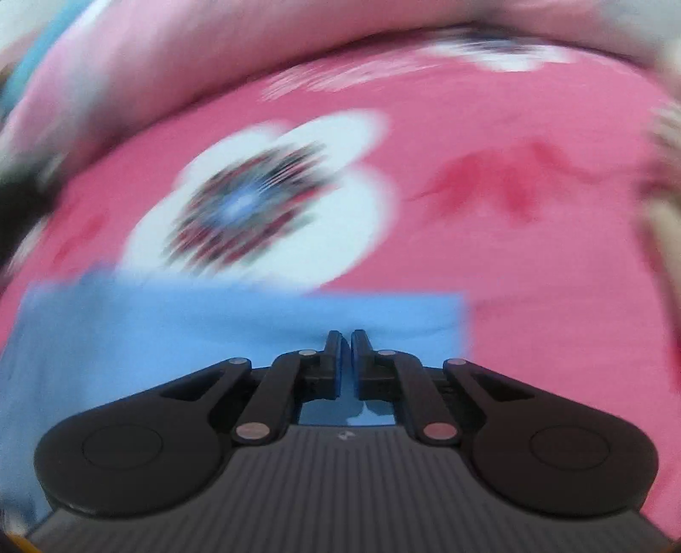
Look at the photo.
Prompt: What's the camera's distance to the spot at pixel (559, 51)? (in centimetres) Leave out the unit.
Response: 31.2

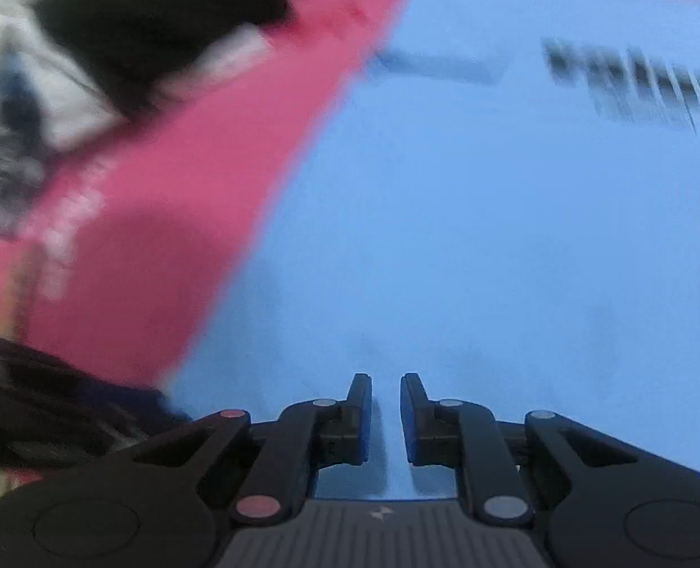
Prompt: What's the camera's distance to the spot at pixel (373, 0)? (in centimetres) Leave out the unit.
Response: 38.5

